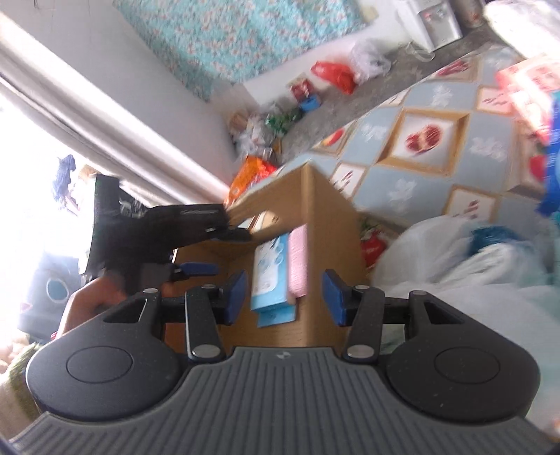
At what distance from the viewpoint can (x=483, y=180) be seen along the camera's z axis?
0.243m

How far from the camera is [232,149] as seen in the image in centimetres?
171.8

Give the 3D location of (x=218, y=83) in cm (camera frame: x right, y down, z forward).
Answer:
(-44.9, -90.3, 159.1)

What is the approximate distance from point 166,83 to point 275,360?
1.831 m

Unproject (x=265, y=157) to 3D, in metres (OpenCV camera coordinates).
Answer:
(-0.108, -0.350, 1.548)

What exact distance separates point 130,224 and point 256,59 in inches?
63.60

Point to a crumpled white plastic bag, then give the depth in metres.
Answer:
(455, 259), 0.170 metres

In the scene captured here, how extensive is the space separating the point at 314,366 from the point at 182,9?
186.6cm

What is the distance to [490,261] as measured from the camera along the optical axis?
0.136 m

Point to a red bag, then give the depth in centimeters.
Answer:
(333, 75), 135.0 centimeters

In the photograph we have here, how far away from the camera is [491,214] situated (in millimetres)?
222

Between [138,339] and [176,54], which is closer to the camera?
[138,339]

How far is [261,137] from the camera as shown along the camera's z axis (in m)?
1.607

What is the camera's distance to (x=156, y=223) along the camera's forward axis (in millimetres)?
208

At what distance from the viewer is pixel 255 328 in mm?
372

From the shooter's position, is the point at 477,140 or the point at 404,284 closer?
the point at 404,284

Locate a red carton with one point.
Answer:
(525,91)

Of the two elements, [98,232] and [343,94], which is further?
[343,94]

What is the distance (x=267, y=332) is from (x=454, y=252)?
0.278m

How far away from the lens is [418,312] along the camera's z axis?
0.071 metres
